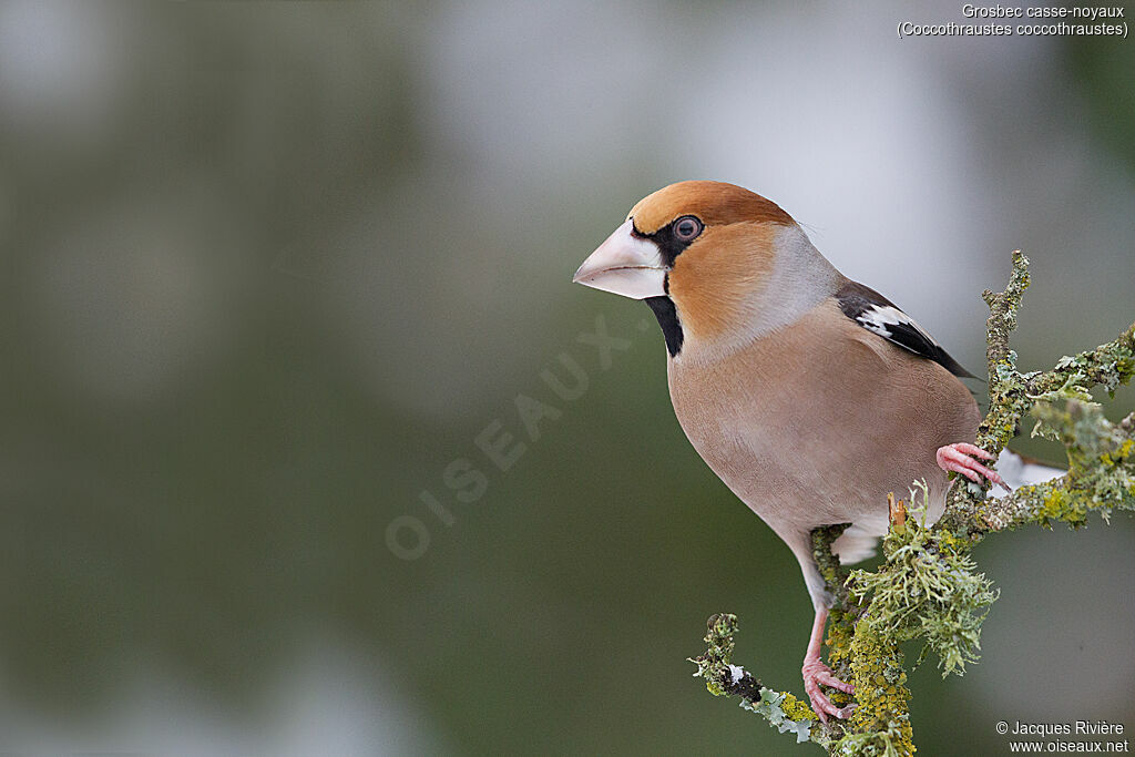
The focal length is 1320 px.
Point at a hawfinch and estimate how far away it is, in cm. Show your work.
Position in the image: (793, 377)
Edge pixels: (661, 191), (883, 531)
Apparent span = sqrt((883 - 661)^2 + (531 - 191)^2) = 406 px
Real span: about 9.3 cm
Depth = focal length * real span / apparent span = 1320 * 9.3 / 406 = 30.2 cm
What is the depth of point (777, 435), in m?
0.295
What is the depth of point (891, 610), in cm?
25.1
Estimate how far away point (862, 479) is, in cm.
29.5
